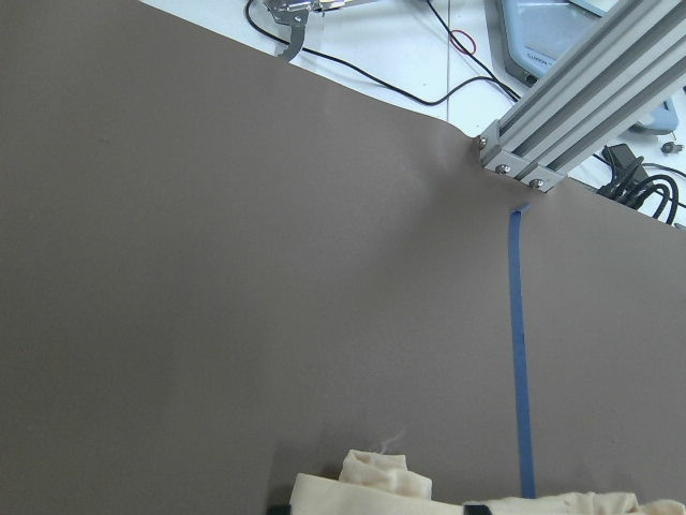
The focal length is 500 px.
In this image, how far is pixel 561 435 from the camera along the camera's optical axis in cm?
31.1

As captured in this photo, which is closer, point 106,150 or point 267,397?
point 267,397

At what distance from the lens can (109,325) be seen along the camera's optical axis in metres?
0.23

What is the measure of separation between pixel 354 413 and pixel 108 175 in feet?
0.60

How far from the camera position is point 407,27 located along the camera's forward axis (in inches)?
24.43

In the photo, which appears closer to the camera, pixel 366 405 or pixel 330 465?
pixel 330 465

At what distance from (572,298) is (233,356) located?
0.836 feet

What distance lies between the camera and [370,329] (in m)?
0.29

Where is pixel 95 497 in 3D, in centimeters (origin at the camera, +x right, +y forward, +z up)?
(-10.2, 20.5, -9.8)

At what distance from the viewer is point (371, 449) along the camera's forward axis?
260mm

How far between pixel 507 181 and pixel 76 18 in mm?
316

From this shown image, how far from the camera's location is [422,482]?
0.25 m

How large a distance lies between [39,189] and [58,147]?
0.091 ft

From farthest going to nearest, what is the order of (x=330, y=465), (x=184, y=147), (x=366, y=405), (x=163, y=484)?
(x=184, y=147), (x=366, y=405), (x=330, y=465), (x=163, y=484)

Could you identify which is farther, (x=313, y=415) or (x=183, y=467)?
(x=313, y=415)

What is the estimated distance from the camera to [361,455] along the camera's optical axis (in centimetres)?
25.4

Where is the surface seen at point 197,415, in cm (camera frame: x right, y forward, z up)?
(-6.8, 23.4, -7.3)

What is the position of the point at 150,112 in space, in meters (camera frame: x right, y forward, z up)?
(-0.114, 0.294, 0.088)

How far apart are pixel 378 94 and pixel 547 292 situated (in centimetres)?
29.4

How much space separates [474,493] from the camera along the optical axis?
27.2 cm

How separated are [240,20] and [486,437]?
44.9 centimetres

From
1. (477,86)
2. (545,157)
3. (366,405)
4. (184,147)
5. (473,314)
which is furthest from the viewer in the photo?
(477,86)

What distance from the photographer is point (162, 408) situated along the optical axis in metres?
0.23
